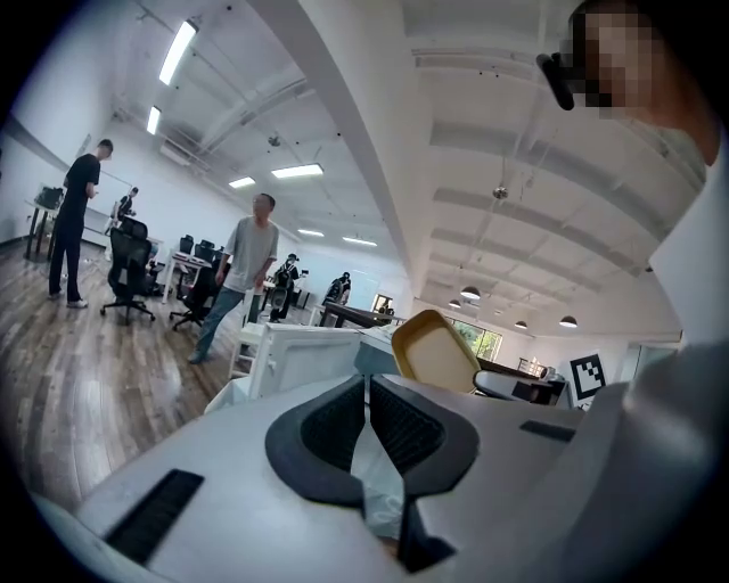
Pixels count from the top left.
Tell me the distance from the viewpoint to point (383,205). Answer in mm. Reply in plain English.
Point (383,205) appears at a camera distance of 1744 millimetres.
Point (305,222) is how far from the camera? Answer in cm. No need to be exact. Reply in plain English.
The distance from the camera to point (305,222) is 591 centimetres.
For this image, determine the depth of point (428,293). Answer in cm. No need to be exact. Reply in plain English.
From the lens, point (428,293) is about 592 centimetres away.
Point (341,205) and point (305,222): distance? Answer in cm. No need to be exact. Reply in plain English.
The 3D distance between point (341,205) and point (305,222) comes to 192 centimetres.
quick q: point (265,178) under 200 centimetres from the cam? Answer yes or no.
No
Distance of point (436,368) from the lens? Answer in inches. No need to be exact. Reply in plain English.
Looking through the camera, point (436,368) is about 11 inches away.
